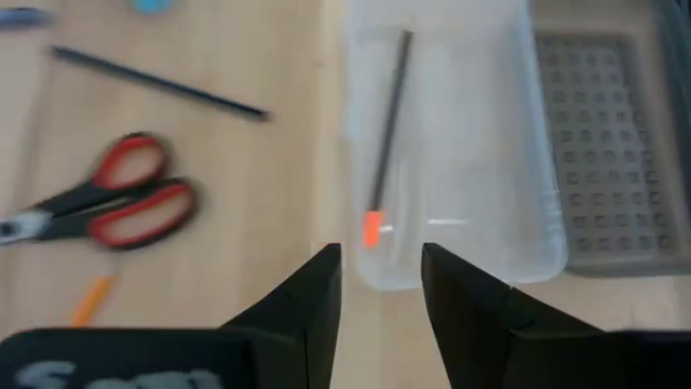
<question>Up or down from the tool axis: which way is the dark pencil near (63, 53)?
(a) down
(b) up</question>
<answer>b</answer>
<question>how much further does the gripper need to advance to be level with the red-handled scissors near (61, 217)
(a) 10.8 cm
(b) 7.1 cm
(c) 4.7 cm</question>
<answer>a</answer>
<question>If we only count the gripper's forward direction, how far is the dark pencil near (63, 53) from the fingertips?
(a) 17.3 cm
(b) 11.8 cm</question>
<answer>a</answer>
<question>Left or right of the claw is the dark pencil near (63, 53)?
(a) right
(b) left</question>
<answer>b</answer>
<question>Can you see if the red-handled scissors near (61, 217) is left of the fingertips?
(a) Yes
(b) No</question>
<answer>a</answer>
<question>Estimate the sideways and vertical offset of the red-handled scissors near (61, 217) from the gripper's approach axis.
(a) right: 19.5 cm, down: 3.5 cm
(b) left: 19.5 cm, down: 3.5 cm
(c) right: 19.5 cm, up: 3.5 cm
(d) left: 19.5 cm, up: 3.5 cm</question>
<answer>b</answer>
